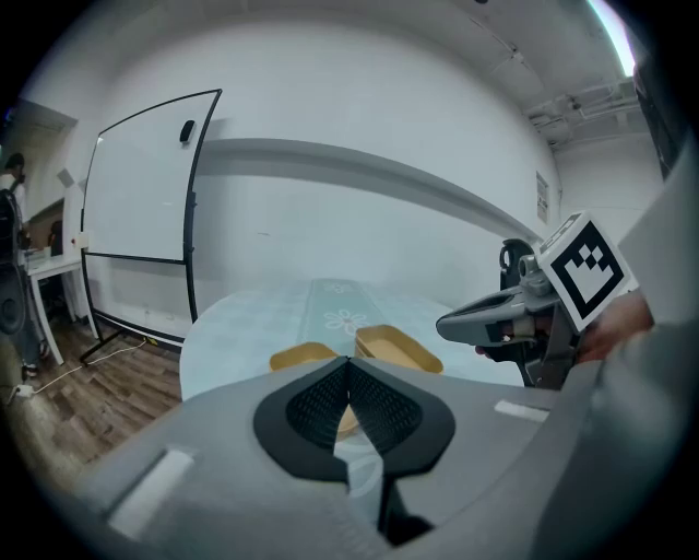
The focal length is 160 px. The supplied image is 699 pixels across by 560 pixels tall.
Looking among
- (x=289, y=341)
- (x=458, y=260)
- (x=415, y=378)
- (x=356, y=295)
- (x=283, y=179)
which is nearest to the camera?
(x=415, y=378)

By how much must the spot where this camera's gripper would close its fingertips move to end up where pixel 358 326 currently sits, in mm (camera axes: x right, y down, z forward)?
(19, 94, 375)

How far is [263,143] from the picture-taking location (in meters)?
0.702

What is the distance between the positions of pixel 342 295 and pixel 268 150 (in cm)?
94.9

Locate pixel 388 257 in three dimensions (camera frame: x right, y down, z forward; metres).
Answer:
(0.255, -0.133, 1.071)

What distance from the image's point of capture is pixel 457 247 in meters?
1.148

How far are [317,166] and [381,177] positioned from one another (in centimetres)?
40.6

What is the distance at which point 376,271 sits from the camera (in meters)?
1.079

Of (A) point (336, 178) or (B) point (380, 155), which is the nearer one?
(B) point (380, 155)

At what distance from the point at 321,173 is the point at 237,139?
1.704 feet

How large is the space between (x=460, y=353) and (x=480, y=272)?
124.7cm

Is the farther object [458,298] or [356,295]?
[458,298]

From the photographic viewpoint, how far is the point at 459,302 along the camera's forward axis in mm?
1266

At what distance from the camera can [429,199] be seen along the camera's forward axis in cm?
103.2

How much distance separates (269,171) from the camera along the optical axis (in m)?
0.826

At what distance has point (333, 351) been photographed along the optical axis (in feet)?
0.938

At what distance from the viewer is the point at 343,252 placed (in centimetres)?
101.7

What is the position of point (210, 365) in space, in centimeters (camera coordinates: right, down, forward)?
(-25.9, 16.4, 23.1)

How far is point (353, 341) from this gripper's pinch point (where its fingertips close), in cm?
31.1

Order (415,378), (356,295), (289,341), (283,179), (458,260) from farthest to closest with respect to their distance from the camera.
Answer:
(458,260)
(283,179)
(356,295)
(289,341)
(415,378)

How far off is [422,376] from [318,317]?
1.518 ft

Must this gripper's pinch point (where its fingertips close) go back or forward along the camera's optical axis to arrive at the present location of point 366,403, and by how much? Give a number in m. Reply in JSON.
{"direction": "back", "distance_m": 0.032}

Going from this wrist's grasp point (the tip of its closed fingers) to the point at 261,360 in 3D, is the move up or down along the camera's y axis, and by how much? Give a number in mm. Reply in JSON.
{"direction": "down", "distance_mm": 110}

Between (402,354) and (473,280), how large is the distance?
4.368ft

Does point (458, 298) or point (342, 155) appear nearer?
point (342, 155)

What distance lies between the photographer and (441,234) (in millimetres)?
1102

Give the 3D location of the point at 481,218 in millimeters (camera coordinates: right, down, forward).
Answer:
(1111, -503, 1137)
